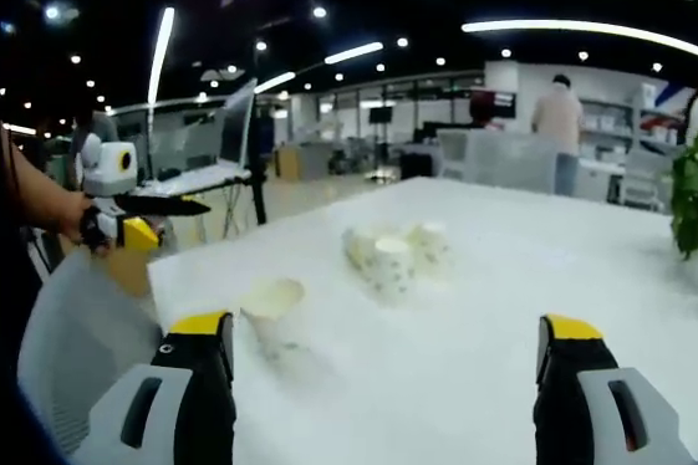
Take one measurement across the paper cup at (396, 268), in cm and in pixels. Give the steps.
Actual size: about 6.1 cm
Edge pixels: (370, 268), (413, 268)
Apparent size = 413 - 370 = 43 px
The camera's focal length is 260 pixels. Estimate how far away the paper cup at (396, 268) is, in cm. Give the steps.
Distance = focal length * actual size / apparent size = 260 * 6.1 / 43 = 36.9 cm
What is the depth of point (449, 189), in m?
1.075
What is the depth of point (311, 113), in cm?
536.8
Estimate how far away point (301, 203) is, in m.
3.759
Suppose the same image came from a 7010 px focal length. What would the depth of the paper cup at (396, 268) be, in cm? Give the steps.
Distance = focal length * actual size / apparent size = 7010 * 6.1 / 43 = 994.4 cm
